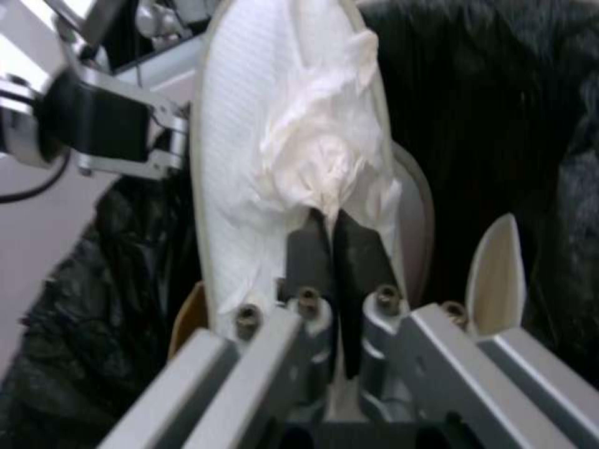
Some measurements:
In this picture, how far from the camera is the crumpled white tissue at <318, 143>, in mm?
Estimated at 141 mm.
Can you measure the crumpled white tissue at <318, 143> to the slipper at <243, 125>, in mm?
Best guess: 48 mm.
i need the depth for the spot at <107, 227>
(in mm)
204 mm from the camera.
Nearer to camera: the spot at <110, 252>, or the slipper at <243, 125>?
The slipper at <243, 125>, by the look of it.
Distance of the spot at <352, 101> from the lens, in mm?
Around 150 mm.
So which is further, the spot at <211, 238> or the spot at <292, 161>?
The spot at <211, 238> is further away.
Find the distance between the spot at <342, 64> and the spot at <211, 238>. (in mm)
Around 100 mm.
